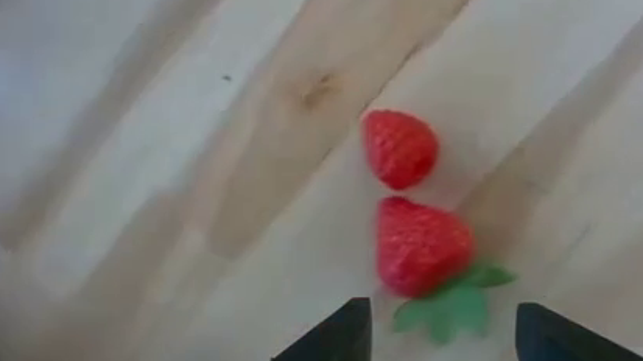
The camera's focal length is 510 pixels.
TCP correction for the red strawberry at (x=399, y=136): left: 1 centimeter, up: 3 centimeters
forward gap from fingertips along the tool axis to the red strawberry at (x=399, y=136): 6 centimeters
